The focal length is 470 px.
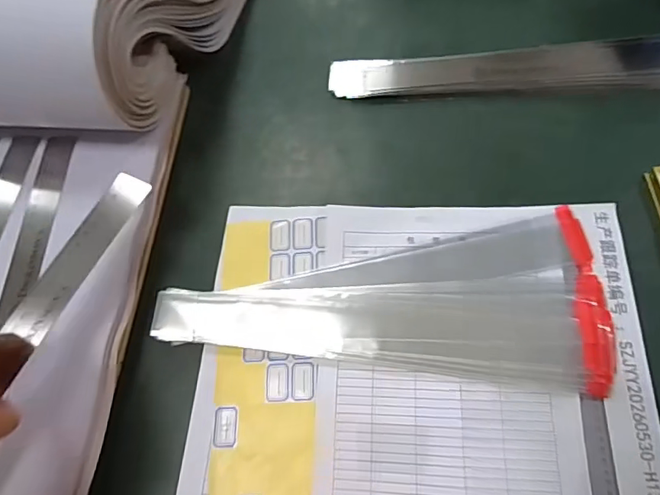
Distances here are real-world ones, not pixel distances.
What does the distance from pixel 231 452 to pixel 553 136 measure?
40.5cm

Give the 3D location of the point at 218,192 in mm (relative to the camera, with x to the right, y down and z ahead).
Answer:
(-111, -54, 472)

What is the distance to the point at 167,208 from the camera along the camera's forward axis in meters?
0.477

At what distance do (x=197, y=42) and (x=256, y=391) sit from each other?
36.1cm

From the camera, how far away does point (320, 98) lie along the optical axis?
0.503m

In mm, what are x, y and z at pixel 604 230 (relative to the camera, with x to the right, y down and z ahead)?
(240, -15, 405)

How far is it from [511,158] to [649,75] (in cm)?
15.9

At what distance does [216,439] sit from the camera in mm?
392

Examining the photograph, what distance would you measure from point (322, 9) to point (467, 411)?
45.1 cm

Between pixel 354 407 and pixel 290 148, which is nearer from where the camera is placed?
pixel 354 407

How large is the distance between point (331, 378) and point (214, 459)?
0.115 metres

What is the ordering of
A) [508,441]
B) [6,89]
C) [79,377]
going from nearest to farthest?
[508,441], [79,377], [6,89]

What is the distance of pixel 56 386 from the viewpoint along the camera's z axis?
393mm

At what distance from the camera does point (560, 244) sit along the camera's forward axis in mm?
406

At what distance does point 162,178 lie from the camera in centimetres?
47.5

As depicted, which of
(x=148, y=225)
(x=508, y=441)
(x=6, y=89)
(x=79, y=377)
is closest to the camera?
(x=508, y=441)

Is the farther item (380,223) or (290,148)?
(290,148)

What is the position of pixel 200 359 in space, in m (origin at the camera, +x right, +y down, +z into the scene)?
(-0.113, 0.098, 0.418)

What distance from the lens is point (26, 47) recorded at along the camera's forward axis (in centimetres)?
51.0

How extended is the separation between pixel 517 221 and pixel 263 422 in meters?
0.282

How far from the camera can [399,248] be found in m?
0.428

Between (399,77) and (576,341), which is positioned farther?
(399,77)

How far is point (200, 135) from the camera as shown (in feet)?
1.652
